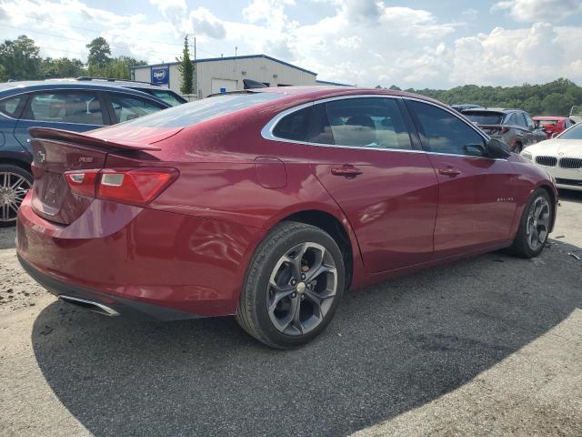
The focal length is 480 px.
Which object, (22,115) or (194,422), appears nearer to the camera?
(194,422)

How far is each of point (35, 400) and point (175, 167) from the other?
1341 millimetres

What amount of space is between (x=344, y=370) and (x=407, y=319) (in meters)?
0.90

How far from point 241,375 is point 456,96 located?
5054cm

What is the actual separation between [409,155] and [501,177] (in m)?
1.32

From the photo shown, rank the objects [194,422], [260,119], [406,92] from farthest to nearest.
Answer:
[406,92] → [260,119] → [194,422]

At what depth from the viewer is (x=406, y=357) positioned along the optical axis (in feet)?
9.46

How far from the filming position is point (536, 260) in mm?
4996

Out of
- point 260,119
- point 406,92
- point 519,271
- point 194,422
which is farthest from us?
point 519,271

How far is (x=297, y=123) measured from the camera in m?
2.99

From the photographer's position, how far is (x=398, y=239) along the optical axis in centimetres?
345

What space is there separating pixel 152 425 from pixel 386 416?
1.11 m

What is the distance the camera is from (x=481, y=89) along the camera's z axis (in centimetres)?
5091

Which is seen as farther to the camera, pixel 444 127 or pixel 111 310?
pixel 444 127

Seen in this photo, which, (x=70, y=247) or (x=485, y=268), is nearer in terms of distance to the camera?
(x=70, y=247)

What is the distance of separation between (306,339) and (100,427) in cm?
125

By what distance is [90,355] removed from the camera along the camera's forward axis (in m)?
2.78

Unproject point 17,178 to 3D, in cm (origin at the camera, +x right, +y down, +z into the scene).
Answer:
(-305, -44, 535)

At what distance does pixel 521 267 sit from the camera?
477cm

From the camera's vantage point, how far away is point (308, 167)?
288 centimetres

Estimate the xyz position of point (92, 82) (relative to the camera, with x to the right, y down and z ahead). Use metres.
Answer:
(-2.71, -1.86, 6.54)

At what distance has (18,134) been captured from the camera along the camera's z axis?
5.35 m

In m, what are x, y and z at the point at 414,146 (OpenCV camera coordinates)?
(0.94, -0.55, 3.64)
